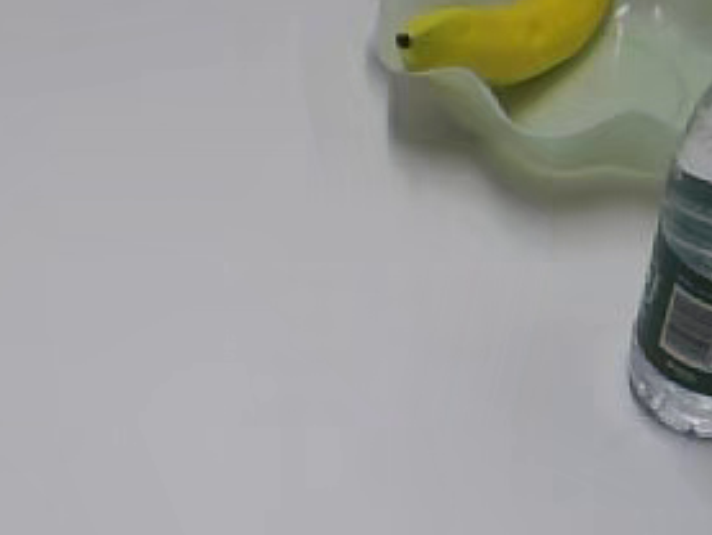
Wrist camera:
1. What's the distance from my viewpoint to the surface at (176,489), in millimetres? Format: JSON
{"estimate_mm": 433}
2. Which is closer: the surface at (602,497), the surface at (587,39)? Format: JSON
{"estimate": "surface at (602,497)"}
3. What's the depth to the surface at (338,81), in millimetres? Format: JSON
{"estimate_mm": 606}
4. Let me know the depth of the surface at (338,302). Measure in millimetres. Format: JSON
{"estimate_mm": 499}
5. How far from the camera would you say the surface at (14,83) is, in millimetres? Format: JSON
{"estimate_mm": 604}
